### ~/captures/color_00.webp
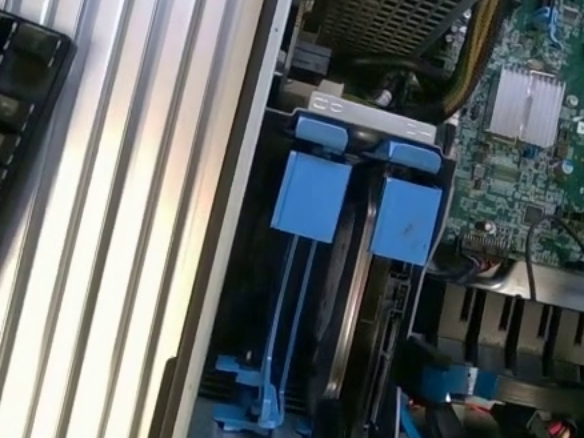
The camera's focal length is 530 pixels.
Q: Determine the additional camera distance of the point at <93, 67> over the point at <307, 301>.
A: 10.6 cm
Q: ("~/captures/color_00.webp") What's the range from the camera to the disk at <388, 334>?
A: 17.6 cm
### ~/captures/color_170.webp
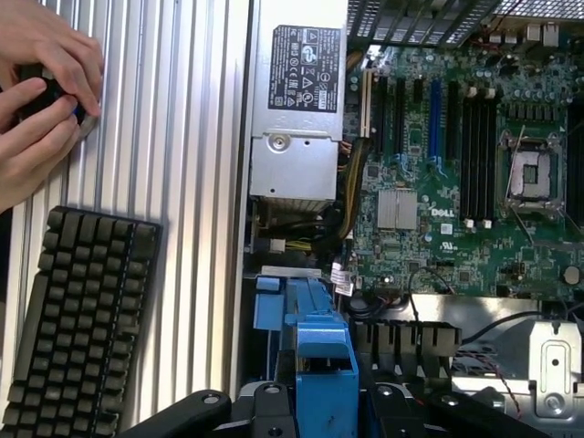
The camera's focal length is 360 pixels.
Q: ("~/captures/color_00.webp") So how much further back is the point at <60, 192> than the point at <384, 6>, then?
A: 11.2 cm
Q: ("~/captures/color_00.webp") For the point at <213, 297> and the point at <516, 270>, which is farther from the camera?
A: the point at <516, 270>
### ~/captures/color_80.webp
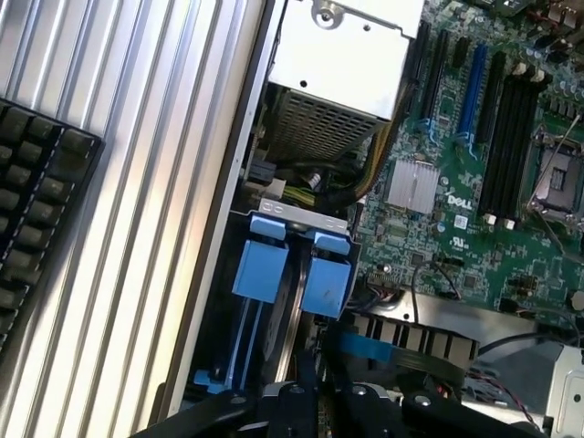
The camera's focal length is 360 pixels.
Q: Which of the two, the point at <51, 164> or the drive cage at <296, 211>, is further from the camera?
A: the point at <51, 164>
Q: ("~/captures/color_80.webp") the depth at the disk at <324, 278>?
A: 17.3 cm
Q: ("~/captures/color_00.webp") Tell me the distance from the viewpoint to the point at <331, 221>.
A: 17.0 cm
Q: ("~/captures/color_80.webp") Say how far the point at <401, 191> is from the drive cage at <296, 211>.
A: 17.4 cm
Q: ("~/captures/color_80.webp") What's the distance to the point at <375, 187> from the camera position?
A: 32.1 cm
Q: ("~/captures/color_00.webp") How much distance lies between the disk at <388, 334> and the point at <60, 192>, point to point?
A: 22.4 cm
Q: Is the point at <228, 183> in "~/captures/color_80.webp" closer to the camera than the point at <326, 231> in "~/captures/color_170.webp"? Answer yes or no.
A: yes
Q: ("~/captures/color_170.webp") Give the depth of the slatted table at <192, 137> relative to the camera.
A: 42.7 cm
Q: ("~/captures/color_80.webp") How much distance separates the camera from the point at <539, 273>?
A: 35.0 cm
